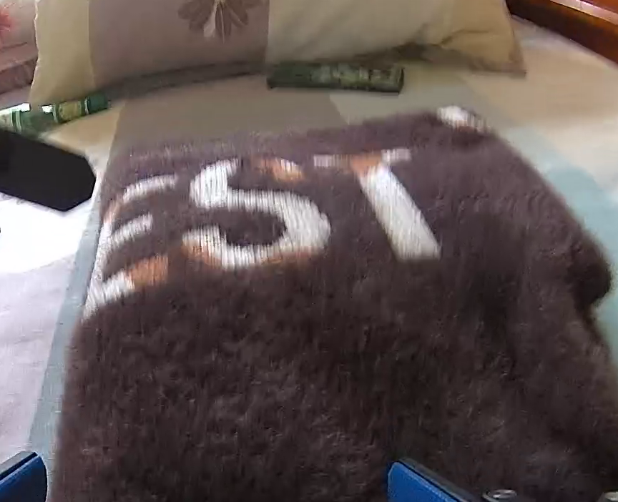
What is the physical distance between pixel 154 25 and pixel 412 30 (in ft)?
1.061

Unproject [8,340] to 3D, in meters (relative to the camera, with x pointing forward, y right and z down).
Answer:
(0.304, -0.192, 0.053)

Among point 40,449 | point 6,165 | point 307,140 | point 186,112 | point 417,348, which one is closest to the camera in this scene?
point 6,165

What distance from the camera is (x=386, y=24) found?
634mm

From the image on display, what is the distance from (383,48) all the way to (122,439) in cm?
62.3

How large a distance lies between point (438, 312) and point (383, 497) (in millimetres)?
73

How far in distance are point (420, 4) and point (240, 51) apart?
23.6cm

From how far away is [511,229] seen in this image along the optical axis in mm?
215

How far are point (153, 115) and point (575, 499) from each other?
587mm

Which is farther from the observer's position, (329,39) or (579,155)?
(329,39)

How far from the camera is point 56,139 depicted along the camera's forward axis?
1.961 ft

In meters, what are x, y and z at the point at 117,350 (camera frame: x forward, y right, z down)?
(0.187, -0.070, 0.036)

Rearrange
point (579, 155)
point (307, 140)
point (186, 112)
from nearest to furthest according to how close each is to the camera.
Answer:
1. point (307, 140)
2. point (579, 155)
3. point (186, 112)

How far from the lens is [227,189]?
0.266 m

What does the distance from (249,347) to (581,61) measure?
28.45 inches

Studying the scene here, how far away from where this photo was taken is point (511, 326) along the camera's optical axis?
182mm

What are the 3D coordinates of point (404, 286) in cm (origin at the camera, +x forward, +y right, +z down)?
(20.4, 3.7, 1.3)

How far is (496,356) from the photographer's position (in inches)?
7.00

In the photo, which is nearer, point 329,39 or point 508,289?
point 508,289

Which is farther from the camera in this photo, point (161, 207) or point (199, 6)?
point (199, 6)

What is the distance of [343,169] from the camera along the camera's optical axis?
0.286m

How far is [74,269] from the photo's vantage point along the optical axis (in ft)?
1.185

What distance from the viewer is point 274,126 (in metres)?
0.528
